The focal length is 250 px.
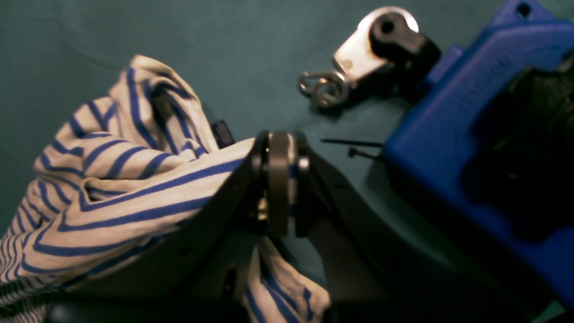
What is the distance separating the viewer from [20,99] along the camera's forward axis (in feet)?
0.793

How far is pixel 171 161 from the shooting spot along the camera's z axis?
5.51 inches

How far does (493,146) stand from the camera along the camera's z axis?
96 mm

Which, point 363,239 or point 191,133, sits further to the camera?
point 191,133

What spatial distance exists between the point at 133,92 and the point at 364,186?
159mm

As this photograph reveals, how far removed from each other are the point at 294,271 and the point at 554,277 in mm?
127

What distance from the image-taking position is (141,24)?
0.651ft

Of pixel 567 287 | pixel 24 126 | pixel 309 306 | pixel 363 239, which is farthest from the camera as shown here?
pixel 24 126

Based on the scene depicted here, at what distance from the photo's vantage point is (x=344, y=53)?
5.64 inches

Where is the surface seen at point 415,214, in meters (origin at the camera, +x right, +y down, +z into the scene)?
(0.083, 0.034, 0.157)

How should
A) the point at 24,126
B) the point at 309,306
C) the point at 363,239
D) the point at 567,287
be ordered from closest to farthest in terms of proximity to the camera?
the point at 363,239 → the point at 567,287 → the point at 309,306 → the point at 24,126

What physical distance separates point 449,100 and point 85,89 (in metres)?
0.282

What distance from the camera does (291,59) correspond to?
17.1 cm

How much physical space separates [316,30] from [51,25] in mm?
248

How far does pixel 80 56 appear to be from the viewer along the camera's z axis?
0.218 metres

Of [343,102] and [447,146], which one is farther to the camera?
[343,102]

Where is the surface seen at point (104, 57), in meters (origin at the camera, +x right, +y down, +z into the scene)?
(-0.158, -0.091, 0.211)

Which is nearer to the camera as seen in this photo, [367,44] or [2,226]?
[367,44]

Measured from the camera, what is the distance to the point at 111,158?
140 millimetres

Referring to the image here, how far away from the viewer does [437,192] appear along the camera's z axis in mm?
119

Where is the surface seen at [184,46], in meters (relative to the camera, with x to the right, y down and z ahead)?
(-0.080, -0.090, 0.191)

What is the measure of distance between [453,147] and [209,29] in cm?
17.9

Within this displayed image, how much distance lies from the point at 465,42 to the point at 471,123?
6.3 cm
